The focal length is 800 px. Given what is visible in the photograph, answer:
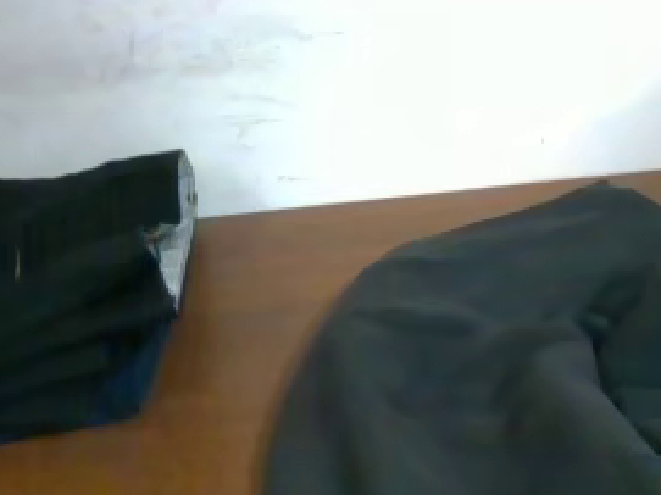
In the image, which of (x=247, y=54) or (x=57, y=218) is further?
(x=247, y=54)

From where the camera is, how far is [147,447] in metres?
0.38

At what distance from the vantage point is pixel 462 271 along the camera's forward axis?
49.6 cm

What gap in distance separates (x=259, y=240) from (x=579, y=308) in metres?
0.24

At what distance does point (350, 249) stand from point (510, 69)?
0.18 m

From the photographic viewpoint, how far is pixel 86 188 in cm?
55.0

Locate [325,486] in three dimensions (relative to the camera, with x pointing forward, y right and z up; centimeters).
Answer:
(34.6, -0.2, -10.6)

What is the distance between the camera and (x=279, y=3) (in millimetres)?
569

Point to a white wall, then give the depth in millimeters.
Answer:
[245,20], 574 millimeters

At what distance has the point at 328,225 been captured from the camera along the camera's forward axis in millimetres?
602

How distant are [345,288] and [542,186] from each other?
0.20 metres

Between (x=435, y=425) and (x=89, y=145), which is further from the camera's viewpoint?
(x=89, y=145)

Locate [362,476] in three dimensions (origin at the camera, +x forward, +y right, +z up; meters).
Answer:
(0.348, 0.014, -0.102)

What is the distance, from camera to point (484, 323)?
437 mm

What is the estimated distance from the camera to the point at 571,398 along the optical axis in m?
0.36

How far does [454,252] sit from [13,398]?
28.1 cm

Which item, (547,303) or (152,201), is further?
(152,201)

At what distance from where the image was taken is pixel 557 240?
519 mm
